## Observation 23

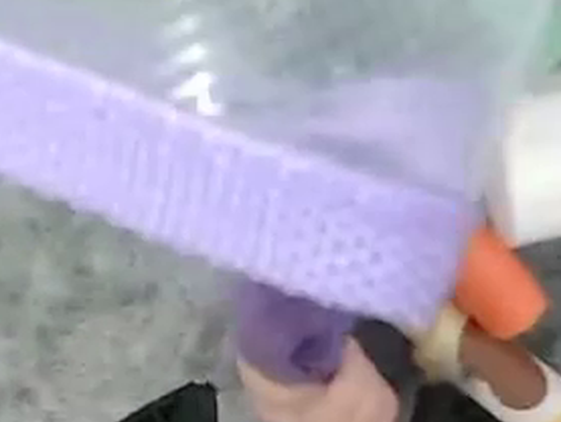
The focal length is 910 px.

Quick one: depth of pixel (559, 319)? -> Approximately 13 cm.
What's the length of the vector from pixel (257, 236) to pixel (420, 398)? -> Approximately 6 cm.
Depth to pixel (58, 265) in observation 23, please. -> Approximately 13 cm.
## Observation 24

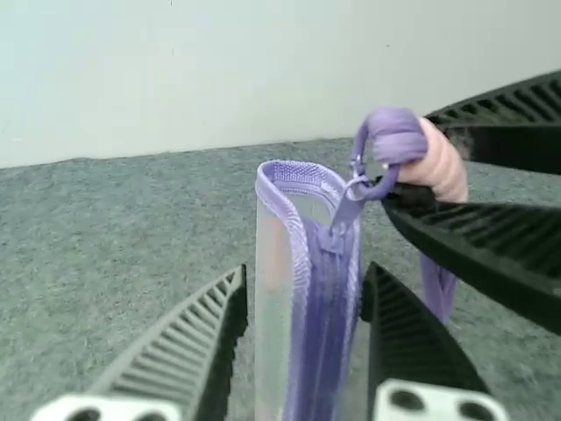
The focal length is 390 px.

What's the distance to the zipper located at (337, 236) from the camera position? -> Approximately 13 cm.
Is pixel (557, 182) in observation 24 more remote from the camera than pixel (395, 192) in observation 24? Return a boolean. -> True
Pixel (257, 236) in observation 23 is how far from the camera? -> Approximately 8 cm.
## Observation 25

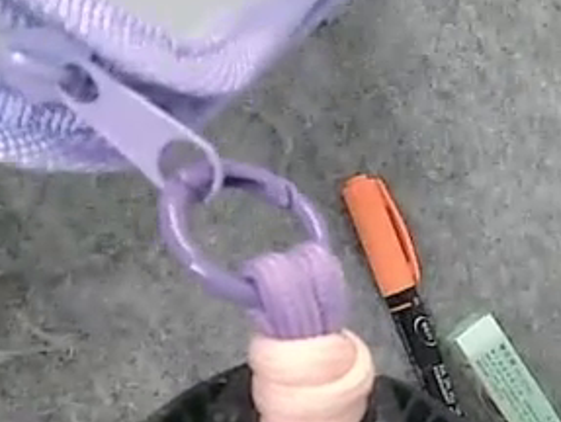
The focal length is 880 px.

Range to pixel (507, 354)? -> Approximately 29 cm.
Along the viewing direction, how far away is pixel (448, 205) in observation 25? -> Approximately 31 cm.
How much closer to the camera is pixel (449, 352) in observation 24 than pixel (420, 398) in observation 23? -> 3 cm.
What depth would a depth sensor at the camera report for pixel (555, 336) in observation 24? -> Approximately 37 cm.
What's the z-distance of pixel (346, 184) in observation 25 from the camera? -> Approximately 30 cm.
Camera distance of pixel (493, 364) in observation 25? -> Approximately 29 cm.
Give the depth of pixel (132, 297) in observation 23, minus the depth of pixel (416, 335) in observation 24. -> 3 cm.
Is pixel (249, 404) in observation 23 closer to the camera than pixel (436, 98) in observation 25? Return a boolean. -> True
